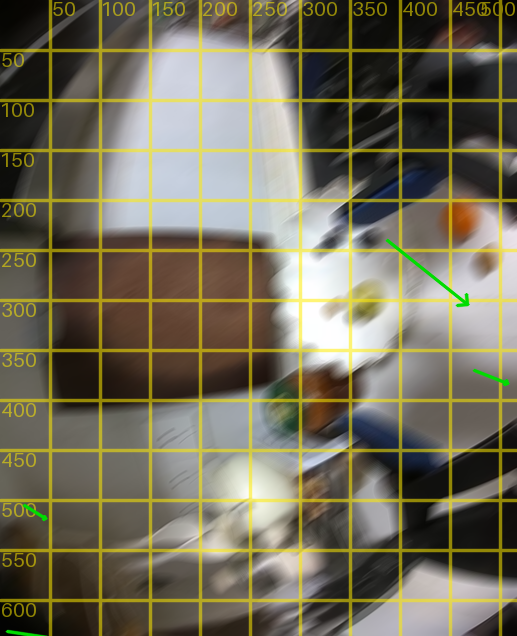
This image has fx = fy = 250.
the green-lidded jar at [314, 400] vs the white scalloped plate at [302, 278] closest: The green-lidded jar.
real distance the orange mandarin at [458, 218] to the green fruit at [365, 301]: 6.9 in.
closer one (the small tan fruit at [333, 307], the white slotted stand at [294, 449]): The white slotted stand.
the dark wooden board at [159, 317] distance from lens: 13.4 in.
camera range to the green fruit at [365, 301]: 12.9 in.
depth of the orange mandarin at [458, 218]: 7.8 in.
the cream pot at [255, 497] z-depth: 11.5 in.
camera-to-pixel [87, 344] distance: 11.2 in.
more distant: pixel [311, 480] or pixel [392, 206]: Pixel [311, 480].
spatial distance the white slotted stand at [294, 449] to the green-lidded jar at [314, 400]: 3.1 in.
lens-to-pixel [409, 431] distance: 12.1 in.
